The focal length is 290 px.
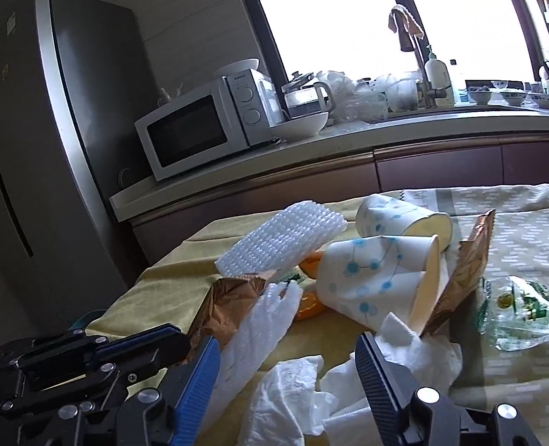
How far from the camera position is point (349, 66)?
1125 millimetres

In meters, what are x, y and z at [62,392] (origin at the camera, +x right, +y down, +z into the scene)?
(-0.093, 0.067, 0.081)

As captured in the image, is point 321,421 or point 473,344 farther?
point 473,344

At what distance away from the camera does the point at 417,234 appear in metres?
0.220

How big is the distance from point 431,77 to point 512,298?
110.3cm

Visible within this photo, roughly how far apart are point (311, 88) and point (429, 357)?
1.118 m

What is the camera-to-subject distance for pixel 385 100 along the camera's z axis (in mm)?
1001

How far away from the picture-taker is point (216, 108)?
0.823 m

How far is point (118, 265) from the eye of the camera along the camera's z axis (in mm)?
795

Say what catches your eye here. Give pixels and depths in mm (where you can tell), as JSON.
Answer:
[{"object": "cups", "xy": [377, 274], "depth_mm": 183}, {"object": "clear green-printed bag", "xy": [522, 316]}, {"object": "foam net", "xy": [256, 344]}]

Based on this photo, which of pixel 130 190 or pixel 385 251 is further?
pixel 130 190

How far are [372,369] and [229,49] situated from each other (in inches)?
51.76

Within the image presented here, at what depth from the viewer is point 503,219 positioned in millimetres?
255

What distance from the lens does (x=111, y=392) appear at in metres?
0.091

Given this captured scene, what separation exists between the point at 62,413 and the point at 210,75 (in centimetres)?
131.7

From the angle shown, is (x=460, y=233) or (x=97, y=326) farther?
(x=97, y=326)

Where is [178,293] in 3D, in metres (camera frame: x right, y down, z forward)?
(-0.119, 0.084, 0.332)

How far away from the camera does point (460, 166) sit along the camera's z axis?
0.574 m
